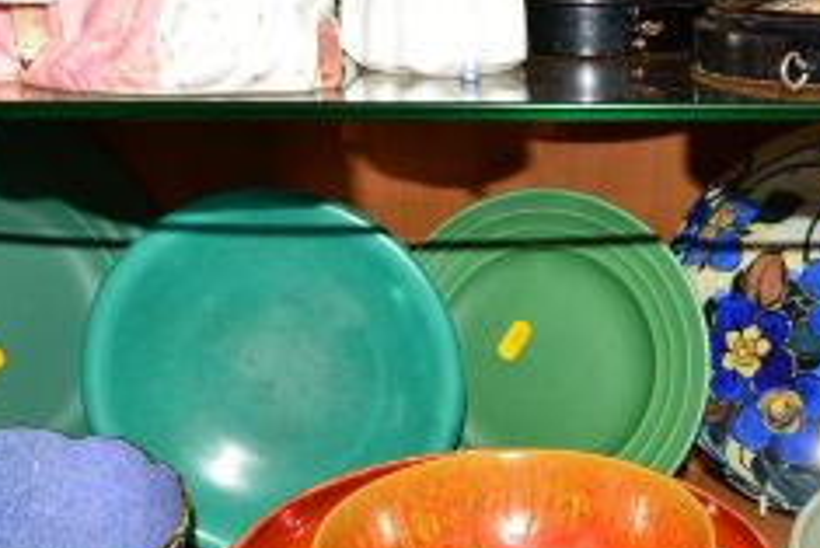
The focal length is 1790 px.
[request] Does the point at (x=668, y=322) lie beyond 70 in of the camera? Answer yes or no.
[reply] No.
[request] Tell me the distance from the viewpoint to the porcelain figurine located at (x=155, y=22).
[reply] The porcelain figurine located at (x=155, y=22) appears at a camera distance of 36.4 in.
[request] the camera and the green plate located at (x=270, y=354) less than 20 in apart? Answer yes or no.
[reply] No.
[request] Kindly provide the distance between the green plate located at (x=270, y=354) and the porcelain figurine located at (x=155, y=22).
[reply] The actual distance between the green plate located at (x=270, y=354) and the porcelain figurine located at (x=155, y=22) is close to 10.6 in.
[request] Find the real distance, not the image one, between the point at (x=434, y=193) and the point at (x=486, y=507).
[reply] In the real scene, the point at (x=434, y=193) and the point at (x=486, y=507) are separated by 9.7 in, point to point.
[request] Looking at this photo, what's the depth of the point at (x=193, y=242)?
[reply] In camera coordinates, the point at (x=193, y=242) has a depth of 44.2 in.
[request] Taking 22 in as the threshold, is the point at (x=434, y=193) beyond it from the camera? Answer yes or no.
[reply] Yes.
[request] Where along the depth axis is the point at (x=486, y=507), counting from the camera?
[reply] The camera sees the point at (x=486, y=507) at a depth of 41.1 in.
